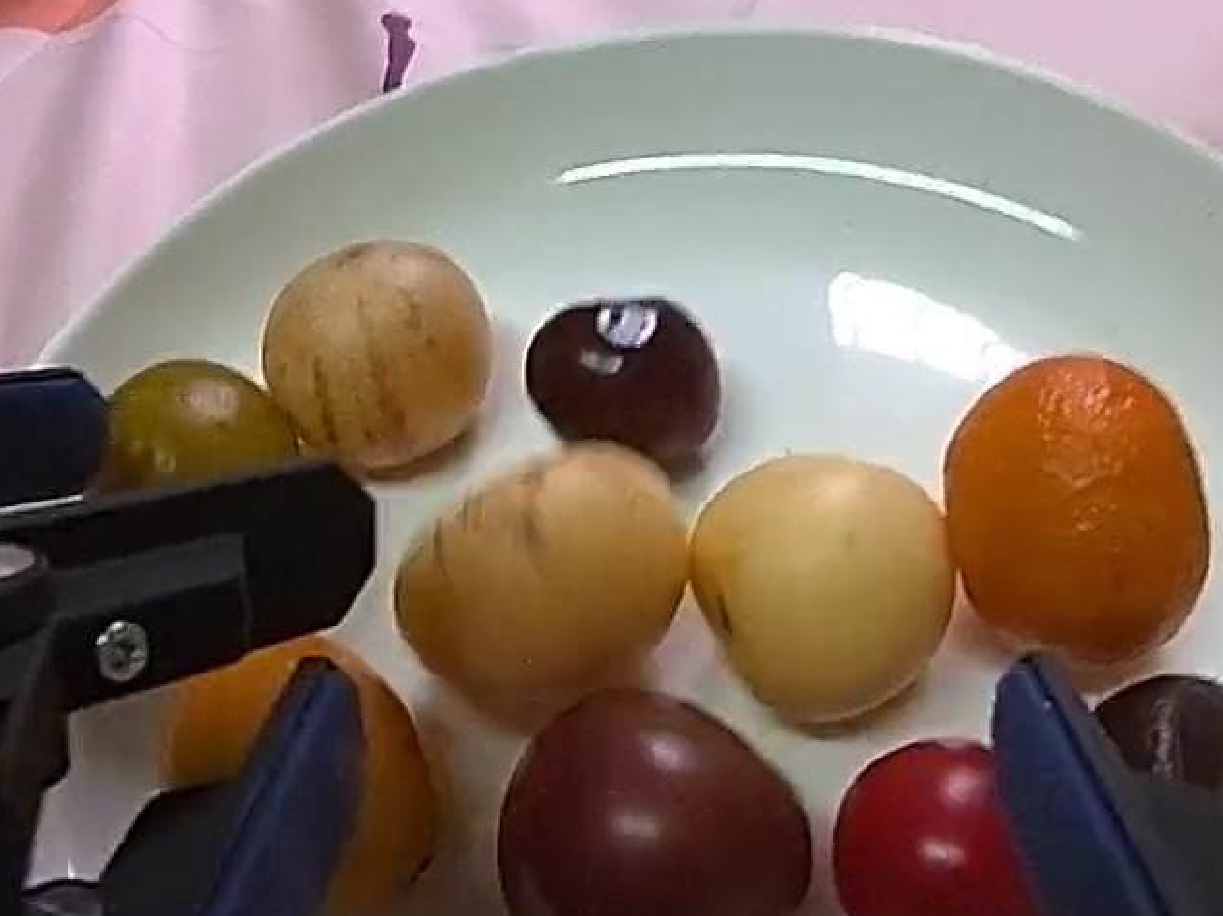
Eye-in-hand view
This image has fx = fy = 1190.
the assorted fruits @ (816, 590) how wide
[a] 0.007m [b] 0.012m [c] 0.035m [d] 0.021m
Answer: c
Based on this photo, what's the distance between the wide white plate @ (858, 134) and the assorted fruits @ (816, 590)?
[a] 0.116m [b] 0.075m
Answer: a
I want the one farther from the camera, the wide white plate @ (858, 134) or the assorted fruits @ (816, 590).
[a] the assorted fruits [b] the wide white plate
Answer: b
